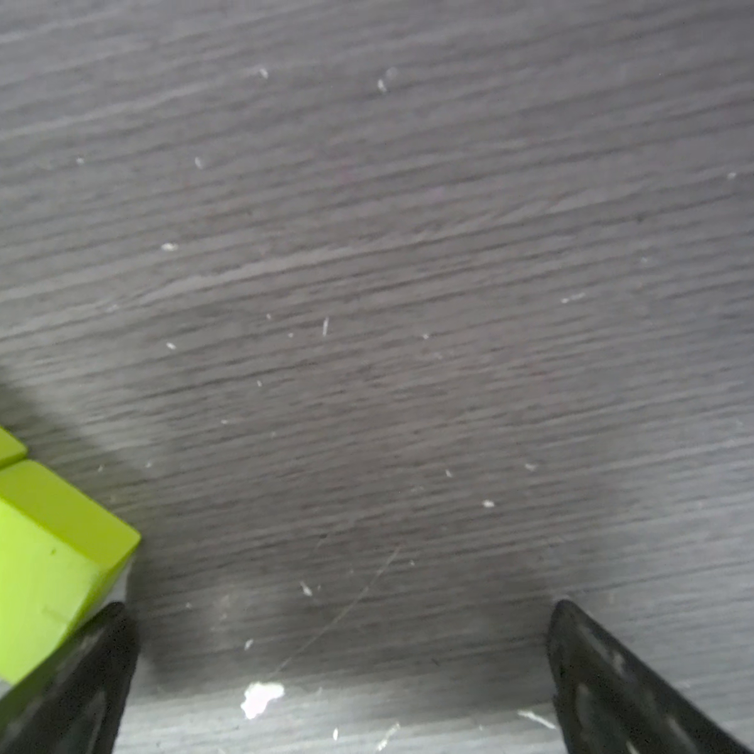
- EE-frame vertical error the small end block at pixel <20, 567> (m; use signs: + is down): -0.024
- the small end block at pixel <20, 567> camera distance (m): 0.078
